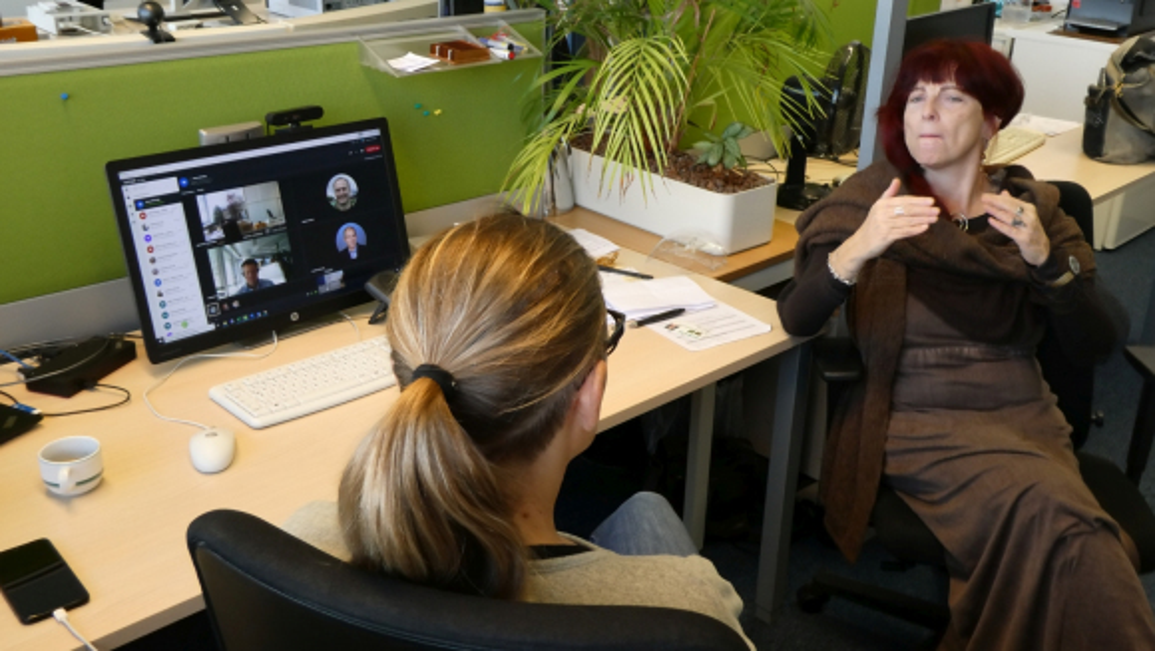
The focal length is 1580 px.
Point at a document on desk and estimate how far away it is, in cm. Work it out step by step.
Pixel: (709, 327)
Edges: (648, 327), (767, 323)
Span in pixels = sqrt((767 - 648)^2 + (327 - 323)^2) = 119 px
Actual span ≈ 21.9 cm
Distance from the camera = focal length * actual span / span in pixels = 1580 * 21.9 / 119 = 290.8 cm
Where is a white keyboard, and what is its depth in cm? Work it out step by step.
Pixel: (307, 385)
Edges: (220, 405), (391, 361)
Span in pixels = sqrt((391 - 220)^2 + (405 - 361)^2) = 177 px
Actual span ≈ 29.4 cm
Distance from the camera = focal length * actual span / span in pixels = 1580 * 29.4 / 177 = 262.4 cm
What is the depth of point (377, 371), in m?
2.695
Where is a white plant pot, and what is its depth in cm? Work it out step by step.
Pixel: (680, 208)
Edges: (574, 186), (773, 225)
Span in pixels = sqrt((773 - 574)^2 + (225 - 186)^2) = 203 px
Actual span ≈ 42.2 cm
Distance from the camera = focal length * actual span / span in pixels = 1580 * 42.2 / 203 = 328.5 cm
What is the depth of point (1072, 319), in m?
2.866
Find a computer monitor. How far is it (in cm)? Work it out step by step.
Pixel: (257, 231)
Edges: (130, 275), (397, 188)
Span in pixels = sqrt((397 - 130)^2 + (275 - 188)^2) = 281 px
Actual span ≈ 49.0 cm
Distance from the camera = focal length * actual span / span in pixels = 1580 * 49.0 / 281 = 275.5 cm
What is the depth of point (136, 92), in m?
2.768
